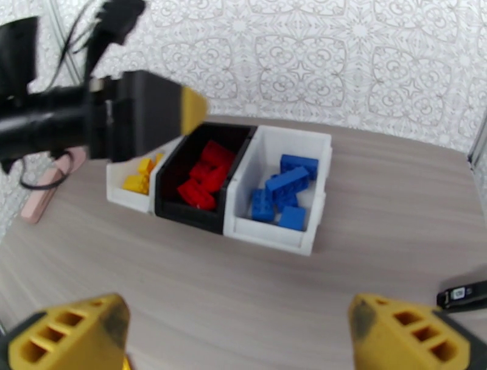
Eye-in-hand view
To slip past the yellow brick at (144,168) without contact, should the gripper travel along the right or left part of the frame?
=> Right.
Should a rope on the yellow brick at (144,168) be pulled rightwards to centre it in the frame?
=> Yes.
